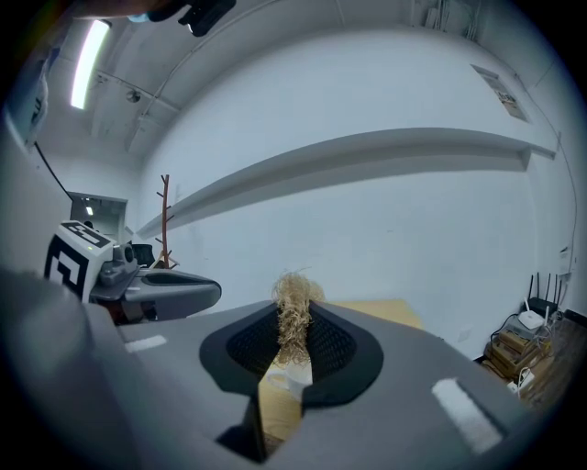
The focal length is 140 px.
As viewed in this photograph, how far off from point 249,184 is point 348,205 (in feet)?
2.035

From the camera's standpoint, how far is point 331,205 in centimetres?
66.4

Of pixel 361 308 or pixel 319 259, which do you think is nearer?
pixel 361 308

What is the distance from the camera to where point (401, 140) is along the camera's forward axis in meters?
0.486

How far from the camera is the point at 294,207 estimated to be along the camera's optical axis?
2.413 feet

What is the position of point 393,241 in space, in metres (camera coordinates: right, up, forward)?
(0.452, -0.045, 0.556)

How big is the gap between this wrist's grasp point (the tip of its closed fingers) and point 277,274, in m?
0.693

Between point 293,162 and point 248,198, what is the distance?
371 mm

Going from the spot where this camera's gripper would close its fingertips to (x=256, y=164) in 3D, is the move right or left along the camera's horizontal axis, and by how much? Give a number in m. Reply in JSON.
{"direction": "left", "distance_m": 0.190}

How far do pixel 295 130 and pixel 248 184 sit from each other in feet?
1.487

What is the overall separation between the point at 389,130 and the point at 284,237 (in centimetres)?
71.3

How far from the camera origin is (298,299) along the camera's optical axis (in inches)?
3.68

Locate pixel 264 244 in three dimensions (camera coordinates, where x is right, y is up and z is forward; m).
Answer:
(-0.176, -0.074, 0.801)

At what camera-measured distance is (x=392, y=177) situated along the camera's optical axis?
55.5 cm

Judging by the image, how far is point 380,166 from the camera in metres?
0.574

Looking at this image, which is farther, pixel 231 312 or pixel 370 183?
pixel 370 183

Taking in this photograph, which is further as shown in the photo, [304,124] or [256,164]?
[256,164]

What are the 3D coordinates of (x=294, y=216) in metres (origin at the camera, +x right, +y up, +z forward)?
(0.003, 0.086, 0.735)

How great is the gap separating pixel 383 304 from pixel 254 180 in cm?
97.7

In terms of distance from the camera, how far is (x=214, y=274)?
3.210ft

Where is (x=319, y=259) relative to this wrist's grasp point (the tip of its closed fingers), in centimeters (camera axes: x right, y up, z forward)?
(13.4, -8.4, 57.6)

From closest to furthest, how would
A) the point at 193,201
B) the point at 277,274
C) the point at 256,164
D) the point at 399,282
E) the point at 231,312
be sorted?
the point at 231,312
the point at 399,282
the point at 256,164
the point at 277,274
the point at 193,201

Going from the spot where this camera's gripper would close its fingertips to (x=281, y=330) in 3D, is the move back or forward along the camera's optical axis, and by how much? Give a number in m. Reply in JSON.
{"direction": "back", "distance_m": 0.018}

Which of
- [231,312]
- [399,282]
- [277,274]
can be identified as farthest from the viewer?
[277,274]

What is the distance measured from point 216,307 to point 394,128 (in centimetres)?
159.4

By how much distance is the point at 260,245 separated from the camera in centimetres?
81.0

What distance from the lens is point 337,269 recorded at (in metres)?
0.648
